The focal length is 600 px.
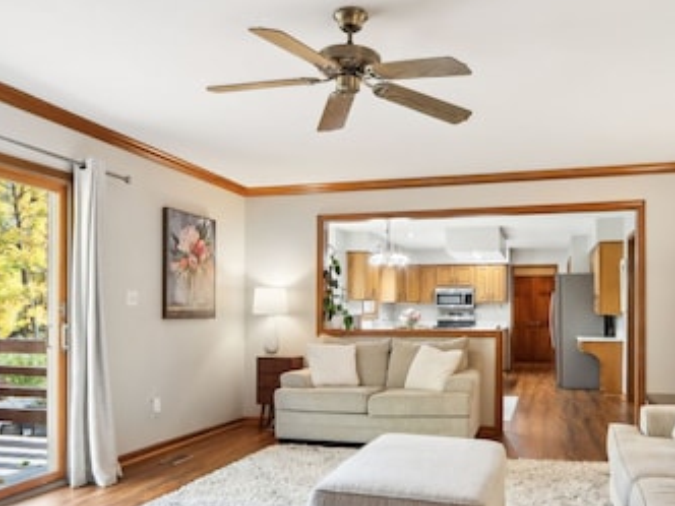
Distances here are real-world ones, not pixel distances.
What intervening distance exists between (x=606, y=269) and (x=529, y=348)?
4.01 m

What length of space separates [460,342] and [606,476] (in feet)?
6.17

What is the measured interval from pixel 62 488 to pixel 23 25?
2798 mm

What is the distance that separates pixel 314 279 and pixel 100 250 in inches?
94.7

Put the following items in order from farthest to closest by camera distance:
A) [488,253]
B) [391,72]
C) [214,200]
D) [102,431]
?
1. [488,253]
2. [214,200]
3. [102,431]
4. [391,72]

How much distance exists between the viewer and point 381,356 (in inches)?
216

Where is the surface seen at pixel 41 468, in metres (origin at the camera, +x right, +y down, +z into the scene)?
(-2.00, 1.49, 4.14)

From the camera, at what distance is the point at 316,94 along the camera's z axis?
3.75 metres

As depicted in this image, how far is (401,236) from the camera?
988 cm

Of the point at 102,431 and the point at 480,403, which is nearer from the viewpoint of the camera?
the point at 102,431

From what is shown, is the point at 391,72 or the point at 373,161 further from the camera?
the point at 373,161

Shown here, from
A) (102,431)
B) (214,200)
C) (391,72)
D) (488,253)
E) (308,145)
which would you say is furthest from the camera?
(488,253)

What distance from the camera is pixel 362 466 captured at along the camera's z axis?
7.62 ft

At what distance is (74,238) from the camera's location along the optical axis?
14.0ft

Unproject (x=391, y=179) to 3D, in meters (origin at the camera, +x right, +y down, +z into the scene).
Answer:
(0.56, -0.71, 6.05)

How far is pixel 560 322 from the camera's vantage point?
9035 mm

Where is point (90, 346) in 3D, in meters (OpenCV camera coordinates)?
(-1.64, 0.65, 4.13)

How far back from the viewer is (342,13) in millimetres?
2726

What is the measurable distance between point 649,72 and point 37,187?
389cm

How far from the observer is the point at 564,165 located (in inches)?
210

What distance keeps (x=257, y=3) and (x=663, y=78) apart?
228cm

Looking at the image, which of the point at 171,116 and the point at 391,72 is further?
the point at 171,116

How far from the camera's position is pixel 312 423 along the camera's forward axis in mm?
5068
